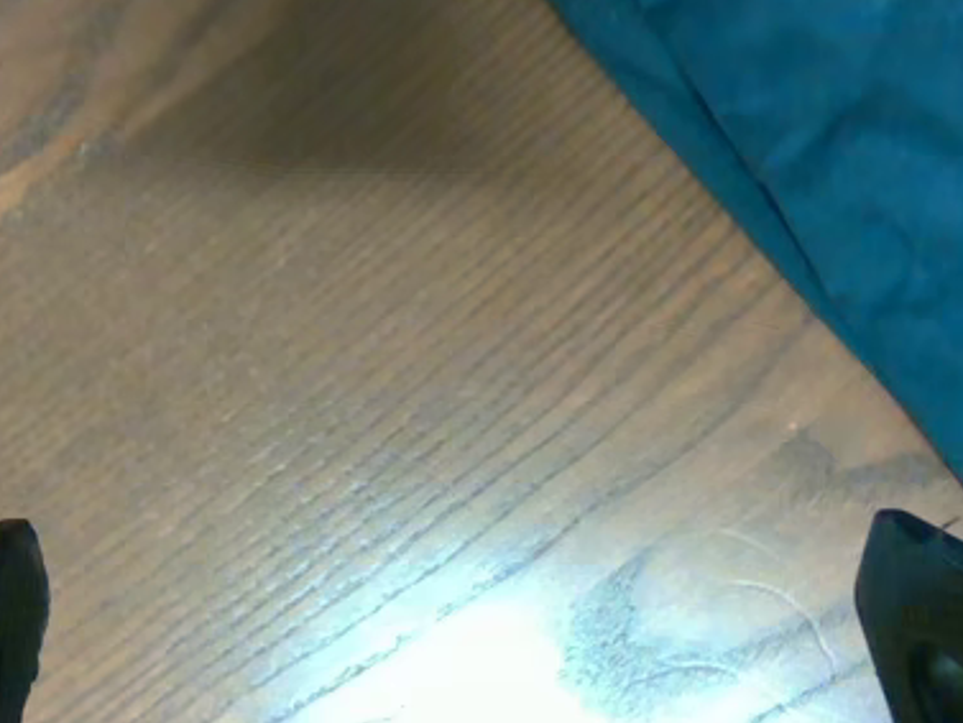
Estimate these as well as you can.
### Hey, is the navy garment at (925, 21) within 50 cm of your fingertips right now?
Yes

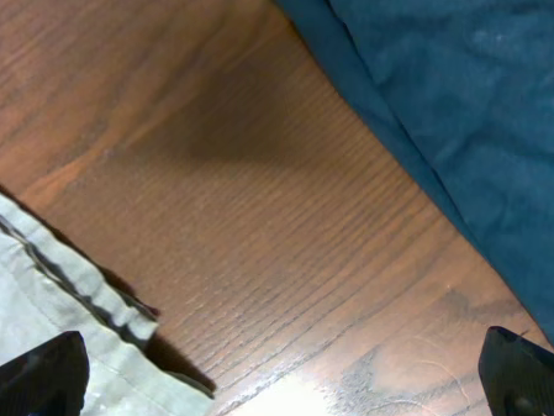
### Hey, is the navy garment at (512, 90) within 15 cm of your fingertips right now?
No

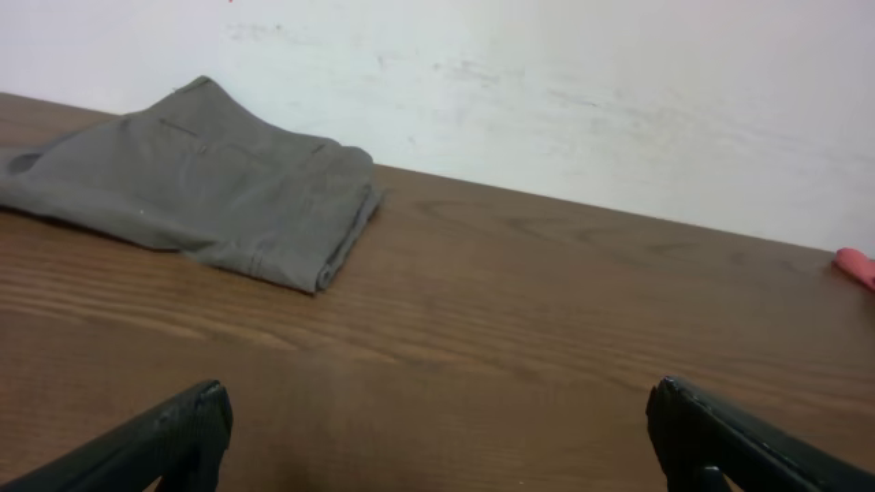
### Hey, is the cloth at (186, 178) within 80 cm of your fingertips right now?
Yes

